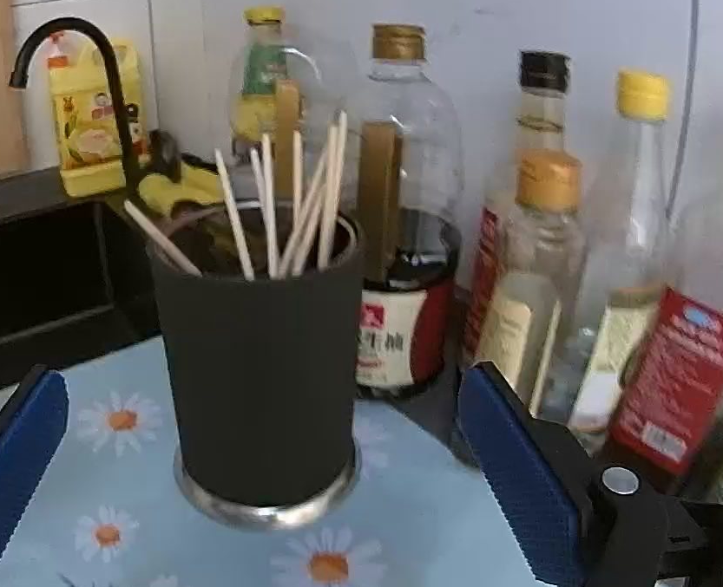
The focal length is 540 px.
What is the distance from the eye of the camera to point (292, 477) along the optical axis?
281 millimetres

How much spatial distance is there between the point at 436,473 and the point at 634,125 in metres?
0.239

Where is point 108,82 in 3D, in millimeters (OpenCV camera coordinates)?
(-330, -279, 613)

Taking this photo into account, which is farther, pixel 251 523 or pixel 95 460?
pixel 95 460

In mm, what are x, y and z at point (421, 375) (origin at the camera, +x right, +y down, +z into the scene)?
(45, 60, 391)

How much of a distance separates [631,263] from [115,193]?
71.3cm

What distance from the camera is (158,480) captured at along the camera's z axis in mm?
310

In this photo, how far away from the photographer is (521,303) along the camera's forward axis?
11.07 inches

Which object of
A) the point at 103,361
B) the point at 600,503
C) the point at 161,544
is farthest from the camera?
the point at 103,361

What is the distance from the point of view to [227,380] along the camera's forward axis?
238mm

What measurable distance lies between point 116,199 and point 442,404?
573mm

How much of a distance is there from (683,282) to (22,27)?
2.806 ft

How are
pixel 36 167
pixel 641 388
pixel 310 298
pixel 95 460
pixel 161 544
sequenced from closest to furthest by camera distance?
pixel 310 298
pixel 161 544
pixel 641 388
pixel 95 460
pixel 36 167

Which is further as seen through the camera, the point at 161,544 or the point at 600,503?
the point at 161,544

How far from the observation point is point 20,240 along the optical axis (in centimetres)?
66.5

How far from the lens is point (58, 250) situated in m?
0.712

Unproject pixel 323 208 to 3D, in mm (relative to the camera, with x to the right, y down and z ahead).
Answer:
(-20, -45, 281)

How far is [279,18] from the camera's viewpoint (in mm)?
462

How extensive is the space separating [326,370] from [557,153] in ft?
0.531

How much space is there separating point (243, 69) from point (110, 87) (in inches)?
10.28

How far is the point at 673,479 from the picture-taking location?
28.5 centimetres

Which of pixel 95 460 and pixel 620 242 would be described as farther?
pixel 95 460

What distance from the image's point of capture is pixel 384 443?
358 mm
